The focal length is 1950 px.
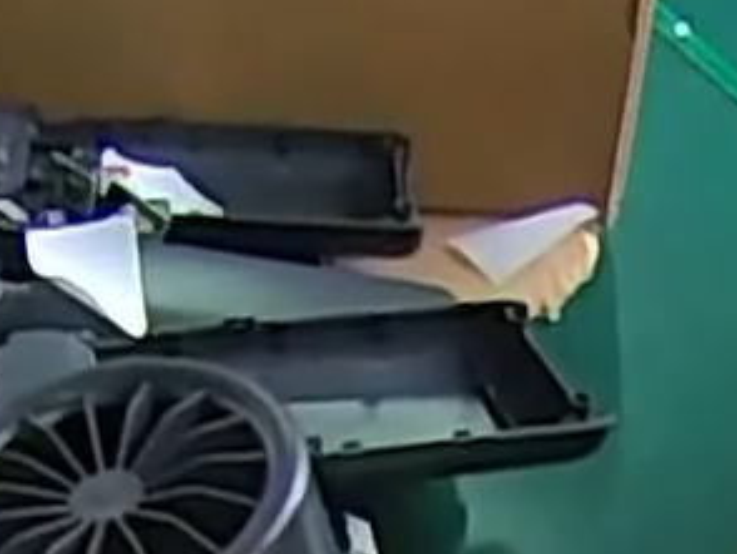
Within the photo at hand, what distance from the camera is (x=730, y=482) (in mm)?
389

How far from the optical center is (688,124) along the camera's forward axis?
0.523 metres

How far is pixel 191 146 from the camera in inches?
16.95

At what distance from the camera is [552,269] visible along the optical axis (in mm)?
439

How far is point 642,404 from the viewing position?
40.0 centimetres

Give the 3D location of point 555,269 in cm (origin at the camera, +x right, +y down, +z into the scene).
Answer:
(4.2, -0.2, 44.0)

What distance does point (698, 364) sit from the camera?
1.358 ft

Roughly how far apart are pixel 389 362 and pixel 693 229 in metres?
0.134

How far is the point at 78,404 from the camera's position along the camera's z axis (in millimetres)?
274

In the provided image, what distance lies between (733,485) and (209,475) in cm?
16.4

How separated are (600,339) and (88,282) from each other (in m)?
0.116

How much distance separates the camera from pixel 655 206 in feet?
1.553

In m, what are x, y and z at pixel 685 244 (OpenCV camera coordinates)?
(0.075, -0.008, 0.460)

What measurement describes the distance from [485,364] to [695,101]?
0.645ft

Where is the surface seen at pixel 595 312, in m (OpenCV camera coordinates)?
(0.050, 0.008, 0.430)

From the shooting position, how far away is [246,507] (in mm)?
248
